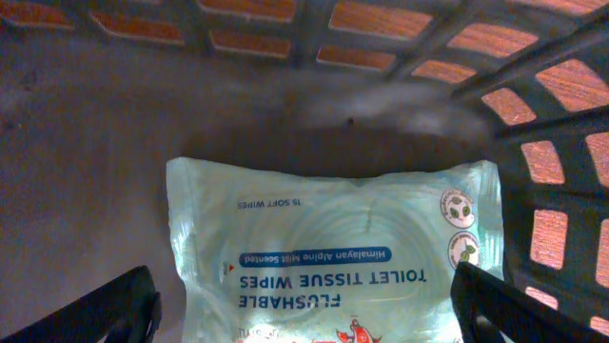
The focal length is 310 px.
The estimated depth of pixel x=123, y=279 from the camera is 83 millimetres.
From where the picture was taken, pixel x=227, y=116 is about 133 millimetres away.
From the lens, pixel x=125, y=260 is about 128 millimetres away.
